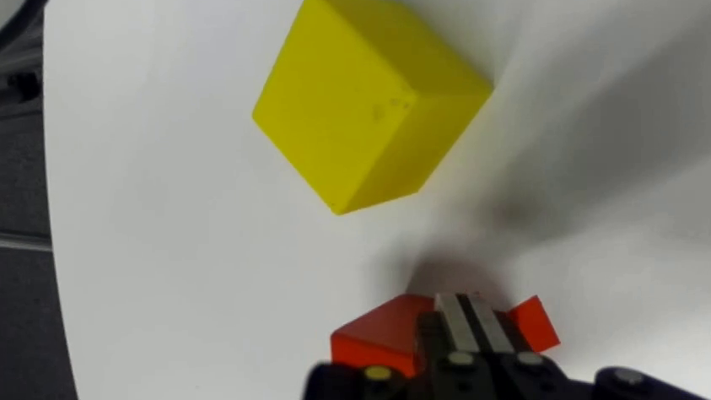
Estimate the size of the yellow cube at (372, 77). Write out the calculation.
Real size ≈ 6.7 cm
Edges: (301, 174), (418, 17)
Size in pixels = √((418 − 301)² + (174 − 17)²) = 196 px
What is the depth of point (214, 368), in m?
0.343
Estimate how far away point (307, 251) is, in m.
0.270
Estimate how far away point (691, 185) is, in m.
0.166
